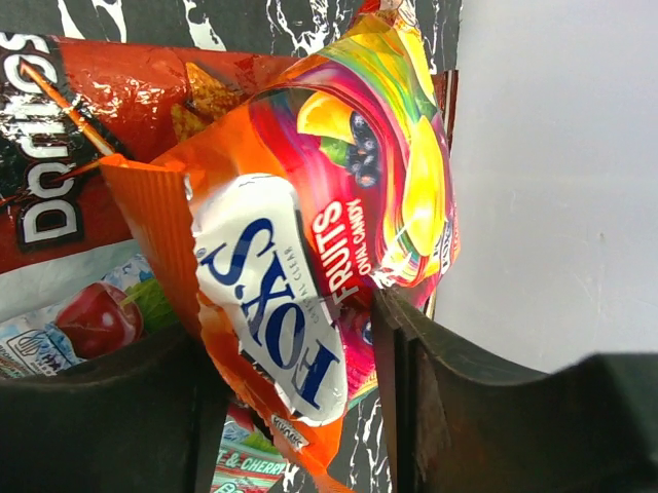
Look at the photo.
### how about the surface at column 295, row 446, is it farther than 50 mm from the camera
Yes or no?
Yes

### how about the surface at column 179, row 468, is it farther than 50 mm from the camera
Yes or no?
Yes

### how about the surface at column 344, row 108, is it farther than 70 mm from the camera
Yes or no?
Yes

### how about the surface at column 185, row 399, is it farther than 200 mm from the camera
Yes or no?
No

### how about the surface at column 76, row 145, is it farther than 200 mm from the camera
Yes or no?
No

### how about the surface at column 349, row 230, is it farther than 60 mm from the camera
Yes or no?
Yes

